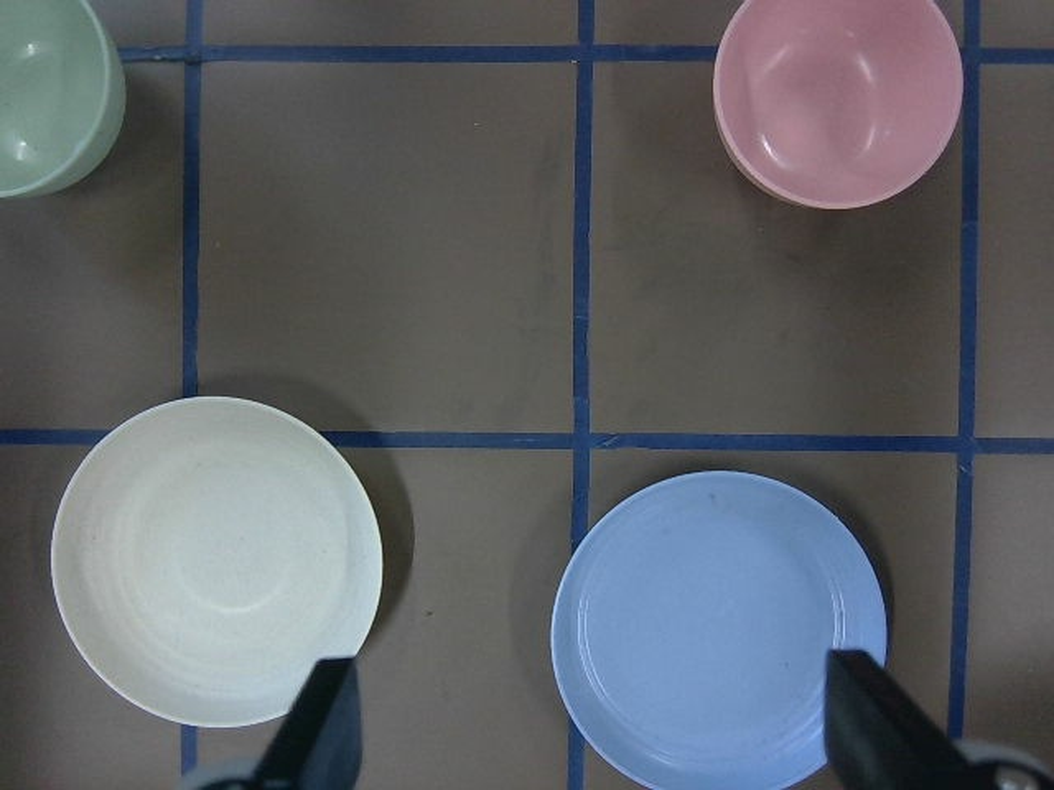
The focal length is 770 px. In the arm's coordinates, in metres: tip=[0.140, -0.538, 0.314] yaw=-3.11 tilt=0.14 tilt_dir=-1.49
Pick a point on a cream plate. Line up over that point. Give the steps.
Cream plate: pixel (216, 560)
Spot straight below the gripper: (558, 508)
Gap right in the image ~ -0.214 m
Gap up in the image ~ -0.028 m
Image right, in the arm's axes = (cos(yaw), sin(yaw)) = (cos(-3.11), sin(-3.11)) = (-1.000, -0.032)
Image up, in the arm's axes = (-sin(yaw), cos(yaw)) = (0.032, -1.000)
Move = gap right * image right + gap up * image up = -0.214 * (-1.000, -0.032) + (-0.028) * (0.032, -1.000) = (0.213, 0.035) m
Goal = tip + move = (0.140, -0.538) + (0.213, 0.035) = (0.353, -0.503) m
Length of the move = sqrt(0.213**2 + 0.035**2) = 0.216 m
Lined up before the move (within 0.02 m)? 0.216 >= 0.02, so no
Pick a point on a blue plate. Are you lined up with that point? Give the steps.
Blue plate: pixel (717, 627)
Spot straight below the gripper: (558, 508)
Gap right in the image ~ 0.099 m
Gap up in the image ~ -0.076 m
Image right, in the arm's axes = (cos(yaw), sin(yaw)) = (cos(-3.11), sin(-3.11)) = (-1.000, -0.032)
Image up, in the arm's axes = (-sin(yaw), cos(yaw)) = (0.032, -1.000)
Move = gap right * image right + gap up * image up = 0.099 * (-1.000, -0.032) + (-0.076) * (0.032, -1.000) = (-0.101, 0.073) m
Goal = tip + move = (0.140, -0.538) + (-0.101, 0.073) = (0.039, -0.465) m
Length of the move = sqrt((-0.101)**2 + 0.073**2) = 0.125 m
Lined up (within 0.02 m)? 0.125 >= 0.02, so no
